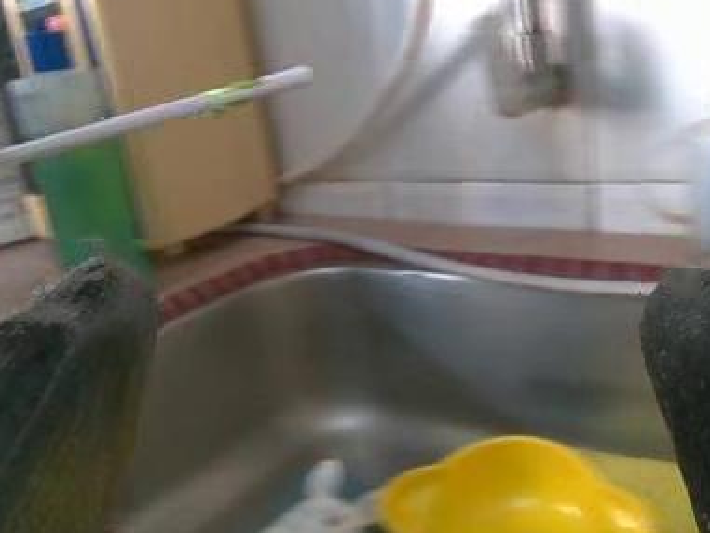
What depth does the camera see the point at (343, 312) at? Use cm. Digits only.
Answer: 60.7
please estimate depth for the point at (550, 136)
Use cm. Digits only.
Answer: 55.9
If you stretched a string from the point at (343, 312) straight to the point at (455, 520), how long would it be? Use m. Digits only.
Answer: 0.215
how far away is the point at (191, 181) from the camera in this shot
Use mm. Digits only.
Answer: 636
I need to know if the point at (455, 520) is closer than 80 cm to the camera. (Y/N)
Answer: Y
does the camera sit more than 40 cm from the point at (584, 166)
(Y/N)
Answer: Y
